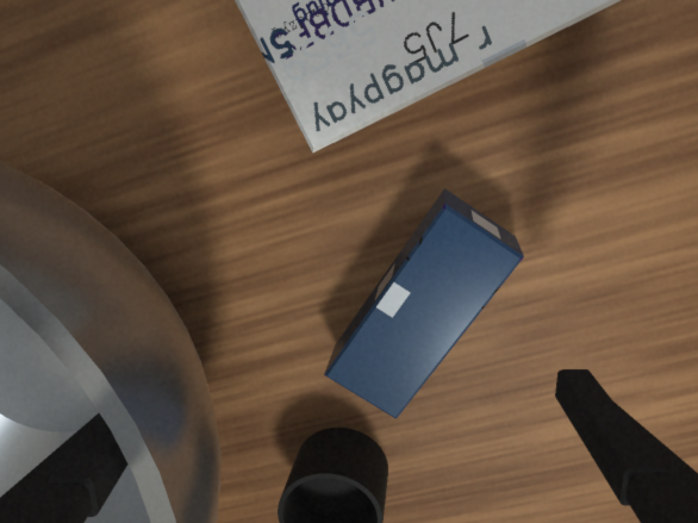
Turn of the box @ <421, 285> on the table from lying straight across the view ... 58°
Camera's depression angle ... 70°
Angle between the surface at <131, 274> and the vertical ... 16°
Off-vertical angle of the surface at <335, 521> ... 1°
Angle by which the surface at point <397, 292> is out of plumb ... 90°
